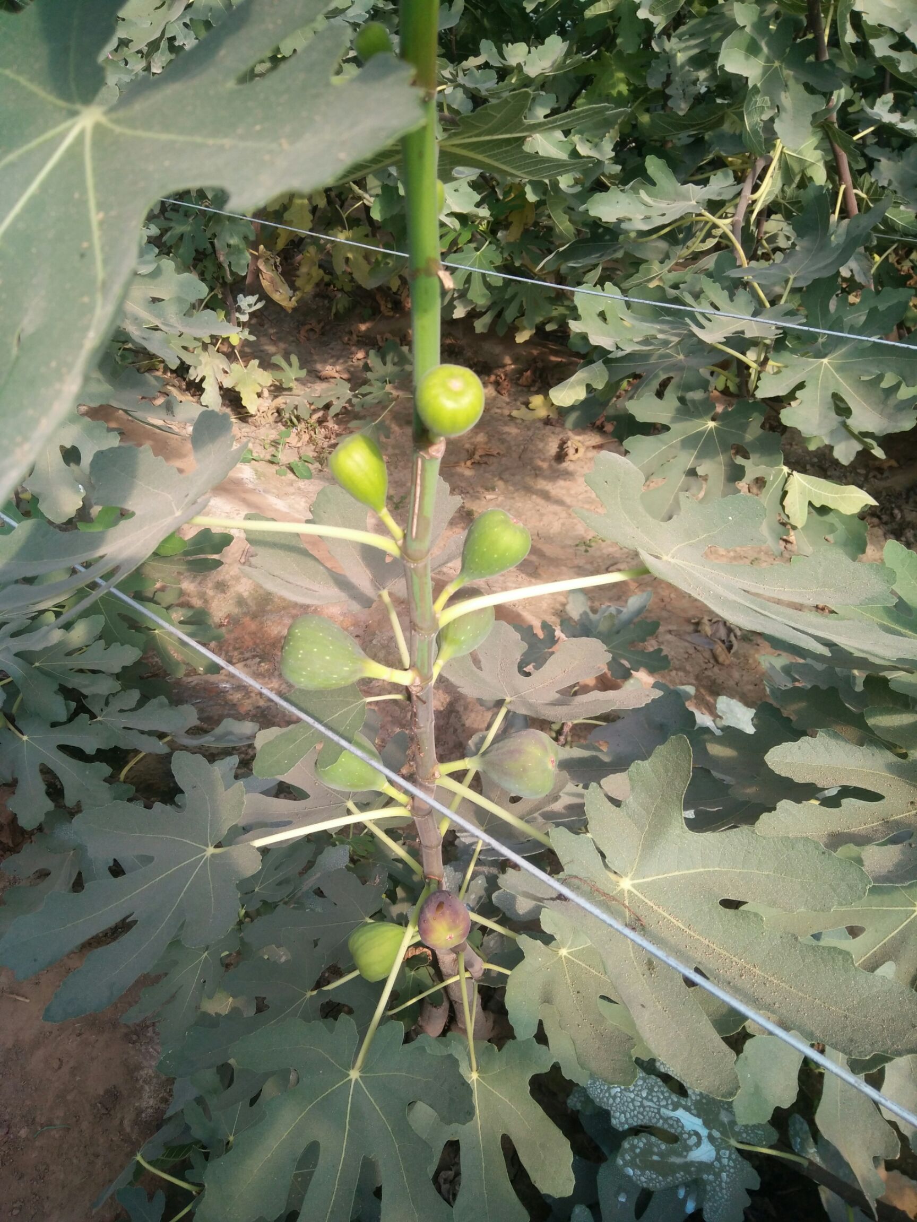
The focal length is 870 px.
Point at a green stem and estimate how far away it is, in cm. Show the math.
Pixel: (302, 529)
Edge pixels: (190, 520), (400, 549)
Span in the image = √((400 - 190)² + (549 - 520)²) = 212 px
Physical span ≈ 9.9 cm
Depth = focal length · physical span / span in the image = 870 · 9.9 / 212 = 40.6 cm
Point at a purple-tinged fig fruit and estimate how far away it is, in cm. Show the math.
Pixel: (522, 764)
Edge pixels: (477, 761), (556, 765)
Span in the image = √((556 - 477)² + (765 - 761)²) = 79 px
Physical span ≈ 4.3 cm
Depth = focal length · physical span / span in the image = 870 · 4.3 / 79 = 47.4 cm
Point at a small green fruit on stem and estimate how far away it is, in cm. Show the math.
Pixel: (329, 657)
Edge pixels: (284, 644), (412, 681)
Span in the image = √((412 - 284)² + (681 - 644)²) = 133 px
Physical span ≈ 6.5 cm
Depth = focal length · physical span / span in the image = 870 · 6.5 / 133 = 42.5 cm
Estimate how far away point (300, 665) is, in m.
0.418
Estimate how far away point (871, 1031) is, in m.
0.372
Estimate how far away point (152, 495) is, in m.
0.431
